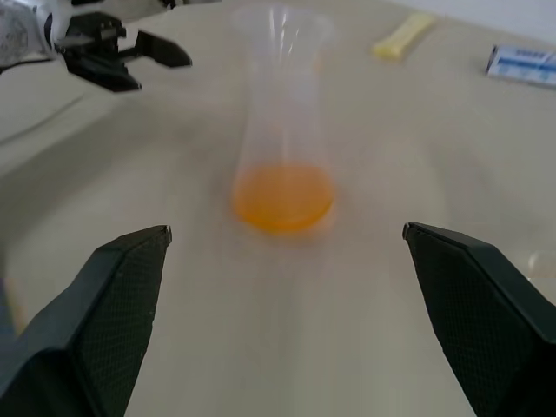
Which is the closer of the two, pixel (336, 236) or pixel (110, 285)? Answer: pixel (110, 285)
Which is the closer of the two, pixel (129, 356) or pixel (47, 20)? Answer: pixel (129, 356)
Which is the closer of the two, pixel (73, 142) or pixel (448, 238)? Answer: pixel (448, 238)
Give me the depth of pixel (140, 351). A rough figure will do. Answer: about 8 cm
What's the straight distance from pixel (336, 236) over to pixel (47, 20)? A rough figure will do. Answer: about 33 cm
